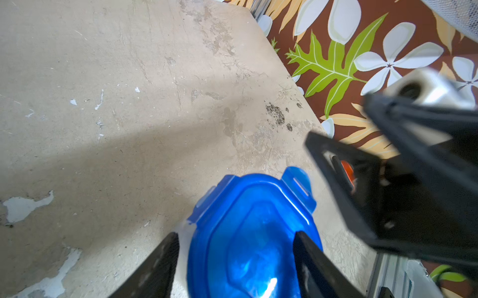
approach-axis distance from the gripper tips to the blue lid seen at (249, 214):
0.2 in
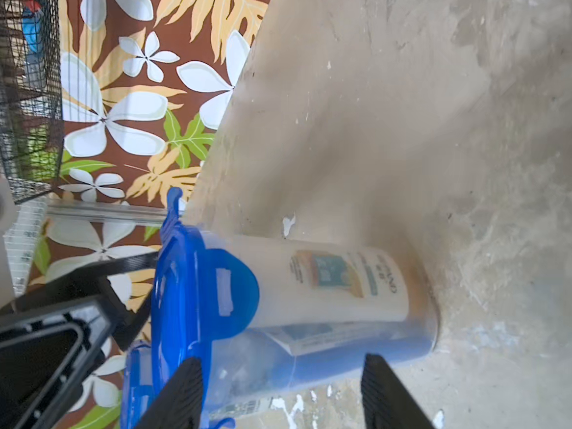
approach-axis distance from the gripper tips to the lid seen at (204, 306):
1.3 in
